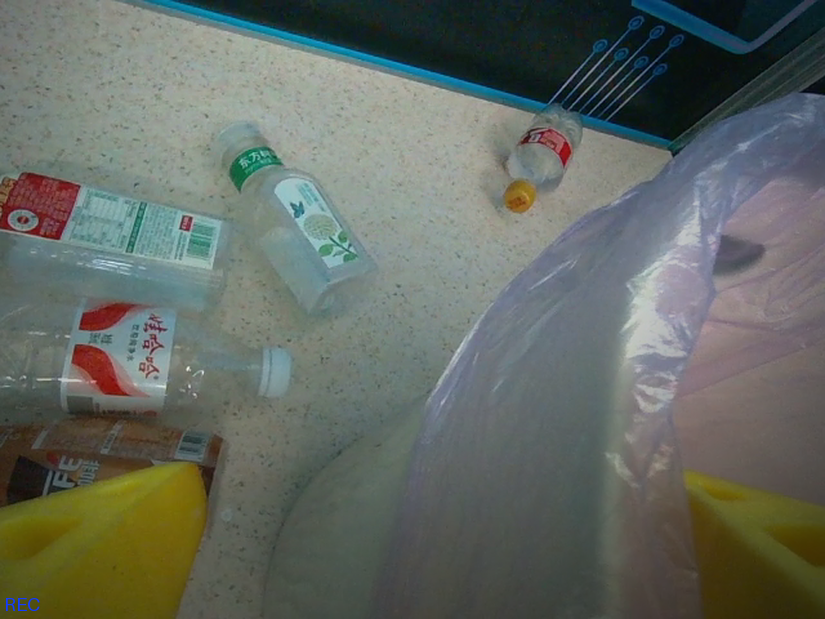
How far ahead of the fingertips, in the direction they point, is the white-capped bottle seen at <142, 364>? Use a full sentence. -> The white-capped bottle seen at <142, 364> lies ahead of the gripper tips, along the gripper axis, by 154 mm.
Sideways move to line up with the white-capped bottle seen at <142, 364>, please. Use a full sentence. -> Seen from the wrist camera, the white-capped bottle seen at <142, 364> is offset from the fingertips by 149 mm left.
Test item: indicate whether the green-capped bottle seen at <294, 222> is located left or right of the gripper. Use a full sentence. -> Relative to the gripper, the green-capped bottle seen at <294, 222> is on the left.
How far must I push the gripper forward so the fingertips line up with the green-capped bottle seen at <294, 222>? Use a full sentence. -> The forward distance from the fingertips along the gripper's axis to the green-capped bottle seen at <294, 222> is 265 mm.
